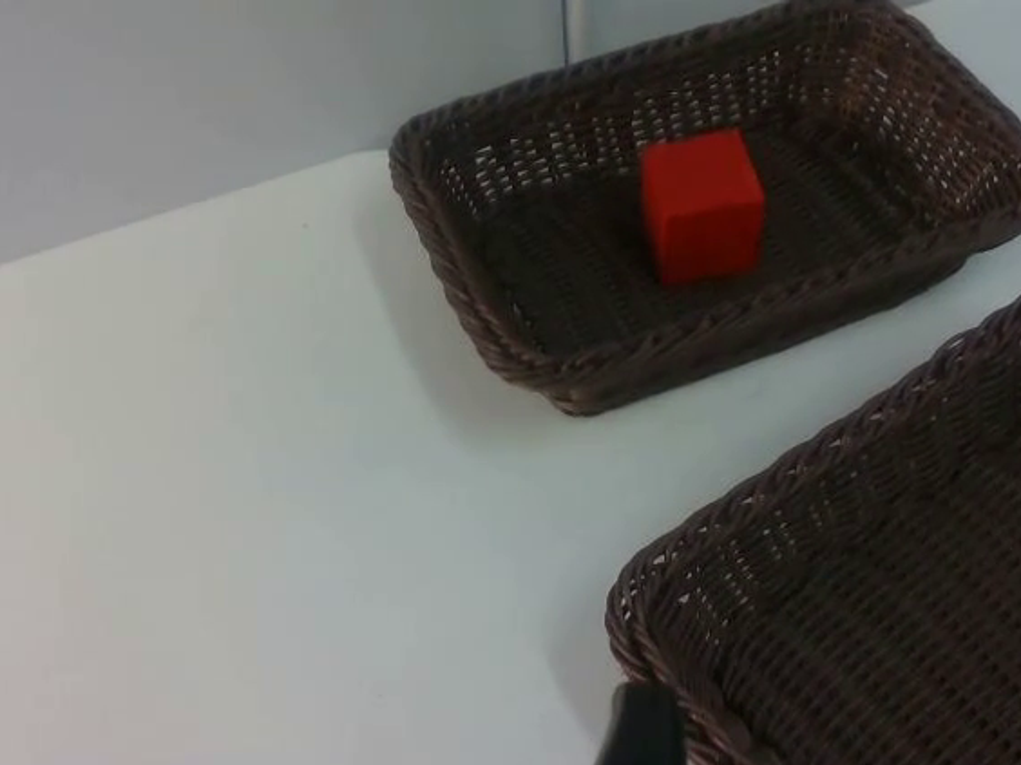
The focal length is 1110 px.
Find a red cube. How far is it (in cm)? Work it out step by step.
Pixel: (703, 185)
Opposite edges: (692, 138), (717, 275)
Span in the image = √((717 − 692)² + (275 − 138)²) = 139 px
True span ≈ 6.8 cm
Distance = focal length × true span / span in the image = 1110 × 6.8 / 139 = 54.3 cm
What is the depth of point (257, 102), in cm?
60.4
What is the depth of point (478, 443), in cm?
53.9
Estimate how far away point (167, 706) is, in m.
0.469
